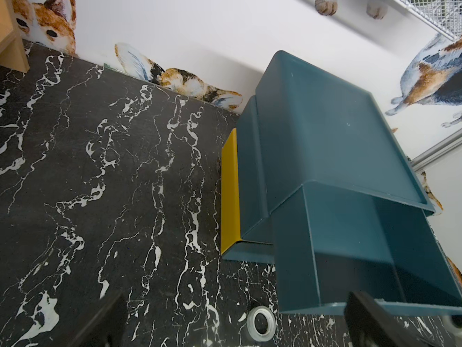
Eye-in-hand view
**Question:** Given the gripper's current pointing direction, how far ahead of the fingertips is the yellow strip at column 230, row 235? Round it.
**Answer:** 0.21 m more.

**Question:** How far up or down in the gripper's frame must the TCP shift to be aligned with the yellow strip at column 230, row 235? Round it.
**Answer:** Shift 0.15 m down.

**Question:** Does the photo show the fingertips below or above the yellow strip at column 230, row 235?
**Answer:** The fingertips appear below the yellow strip at column 230, row 235 in the photo.

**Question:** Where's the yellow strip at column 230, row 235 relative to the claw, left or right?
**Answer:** Left, as far as I can tell.

